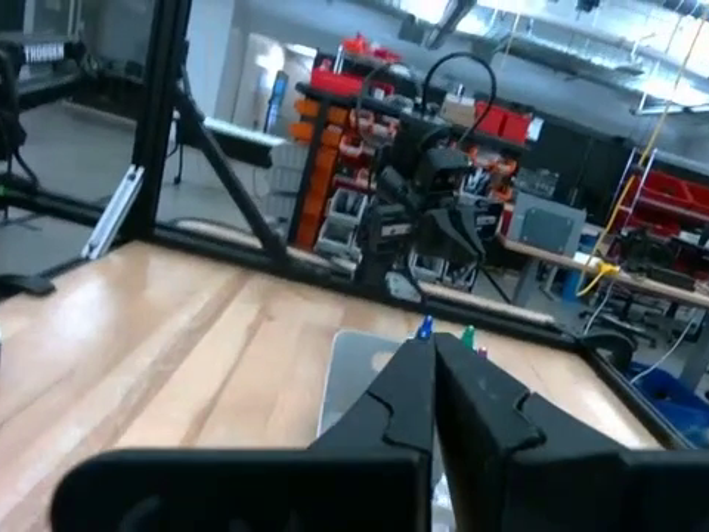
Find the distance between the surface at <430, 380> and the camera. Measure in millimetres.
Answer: Approximately 79 mm.
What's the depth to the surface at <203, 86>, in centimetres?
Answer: 453.0 cm from the camera.
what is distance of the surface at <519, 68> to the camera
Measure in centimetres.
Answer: It's roughly 450.5 cm from the lens.
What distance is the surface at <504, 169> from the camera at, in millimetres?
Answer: 2253 mm.
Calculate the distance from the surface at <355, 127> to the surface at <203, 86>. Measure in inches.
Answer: It's about 103.4 in.
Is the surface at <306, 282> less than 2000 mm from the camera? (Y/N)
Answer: Y
